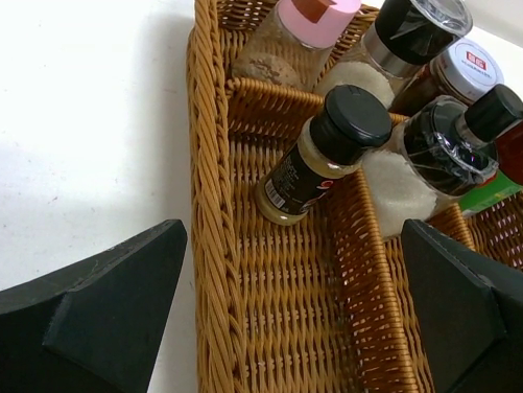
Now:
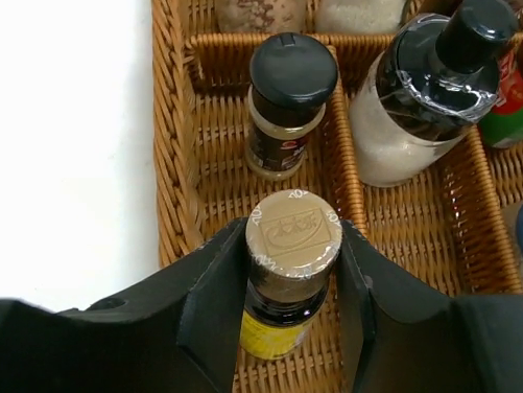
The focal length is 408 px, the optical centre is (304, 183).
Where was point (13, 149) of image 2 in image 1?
[0, 156]
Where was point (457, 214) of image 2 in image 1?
hidden
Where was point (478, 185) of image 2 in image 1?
[459, 243]
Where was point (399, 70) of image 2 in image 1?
[436, 132]
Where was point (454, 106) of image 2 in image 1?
[474, 165]
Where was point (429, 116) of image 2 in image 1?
[457, 171]
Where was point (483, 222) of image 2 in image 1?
hidden
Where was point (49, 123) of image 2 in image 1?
[48, 136]
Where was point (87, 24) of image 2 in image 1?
[98, 50]
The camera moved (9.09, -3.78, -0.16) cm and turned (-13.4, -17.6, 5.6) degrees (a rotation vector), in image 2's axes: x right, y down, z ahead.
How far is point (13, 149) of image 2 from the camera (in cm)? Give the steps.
In image 1: (0, 156)
Lens distortion: small
With the camera's turn undone = (0, 156) rotated by (13.4, 17.6, -5.6) degrees = (151, 89)
Disparity in x = 151 - 13 = 138 px
Pixels from centre = 151 - 304 = -153 px
Depth = (focal length * move right - pixels from centre * move ahead) / disparity = (408 * 9.09 - (-153) * (-0.16)) / 138 = (3708.72 - 24.48) / 138 = 3684.24 / 138 = 26.7 cm
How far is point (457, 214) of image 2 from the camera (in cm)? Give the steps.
In image 1: hidden, so can't triangulate
Depth by eye ~ 28.1 cm
